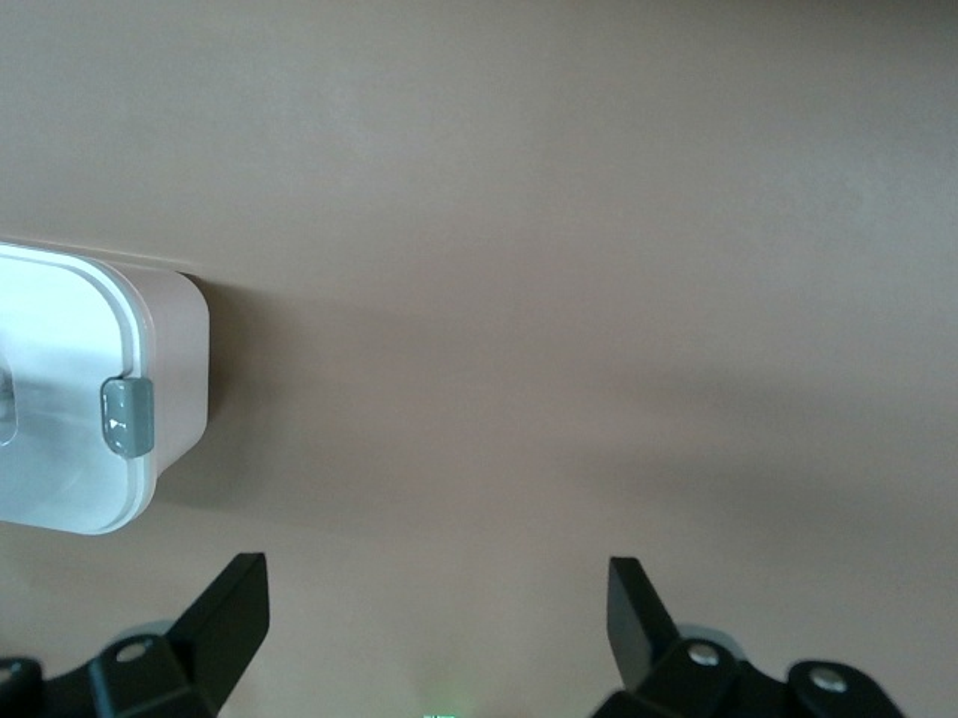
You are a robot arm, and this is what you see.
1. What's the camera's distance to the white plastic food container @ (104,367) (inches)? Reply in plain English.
I'd say 17.9 inches.
